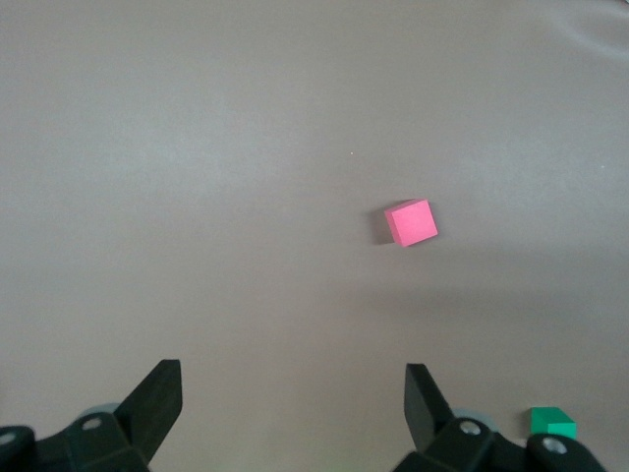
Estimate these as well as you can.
Suppose the gripper picks items starting from the bottom of the frame and working up. Which of the pink cube at (x=411, y=223) or the green cube at (x=551, y=420) does it pick second?
The pink cube
If we keep only the pixel columns to the left of the green cube at (x=551, y=420)'s center, is the pink cube at (x=411, y=223)'s center kept?
Yes
Which of the two gets the larger horizontal pixel coordinate, the pink cube at (x=411, y=223) or the green cube at (x=551, y=420)?
The green cube
